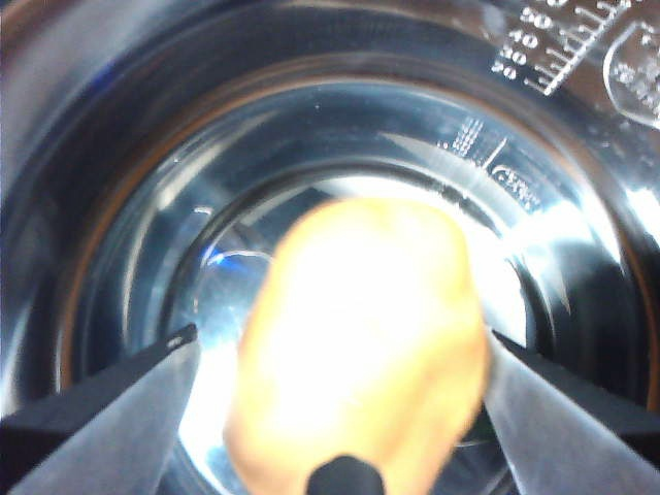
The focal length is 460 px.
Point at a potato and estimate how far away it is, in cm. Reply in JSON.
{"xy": [361, 352], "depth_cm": 9.4}
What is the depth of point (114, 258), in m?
0.156
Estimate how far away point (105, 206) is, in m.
0.146
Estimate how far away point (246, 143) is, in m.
0.155
